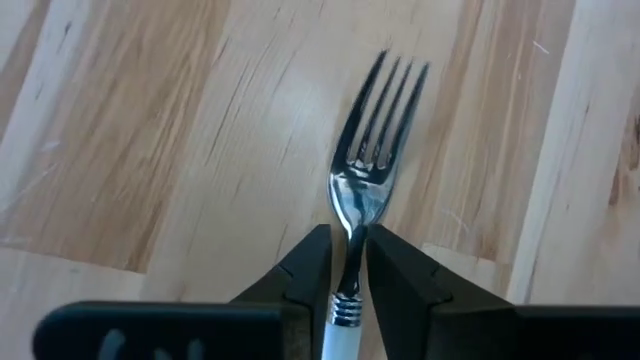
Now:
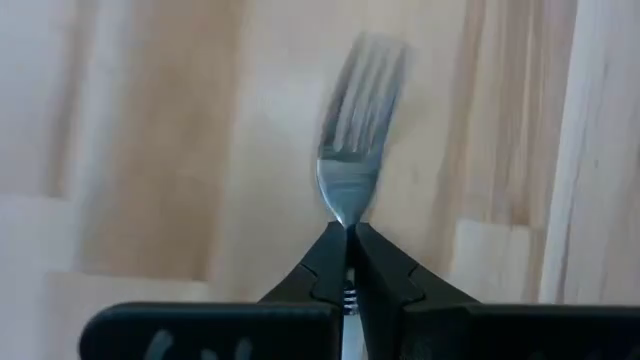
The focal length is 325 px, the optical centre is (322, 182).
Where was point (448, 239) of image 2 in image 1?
hidden
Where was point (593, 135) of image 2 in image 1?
[567, 176]
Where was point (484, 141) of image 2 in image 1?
[460, 166]
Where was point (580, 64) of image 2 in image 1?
[562, 104]
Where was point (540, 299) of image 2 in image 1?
hidden
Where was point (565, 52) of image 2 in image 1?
[549, 90]
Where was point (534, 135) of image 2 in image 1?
[510, 167]
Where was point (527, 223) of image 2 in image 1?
[493, 257]
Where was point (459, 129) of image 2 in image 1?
[436, 150]
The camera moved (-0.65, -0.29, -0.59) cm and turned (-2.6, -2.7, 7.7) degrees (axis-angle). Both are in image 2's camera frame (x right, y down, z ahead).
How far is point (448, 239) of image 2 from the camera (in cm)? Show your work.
In image 1: hidden, so can't triangulate
Depth by eye: about 11.9 cm
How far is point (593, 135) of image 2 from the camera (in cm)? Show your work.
In image 1: (567, 176)
Lens distortion: small
Without the rotation = (567, 176) rotated by (2.6, 2.7, -7.7) degrees = (589, 126)
Disparity in y = 126 - 135 = -9 px, too small to triangulate
Depth by eye: about 13.2 cm
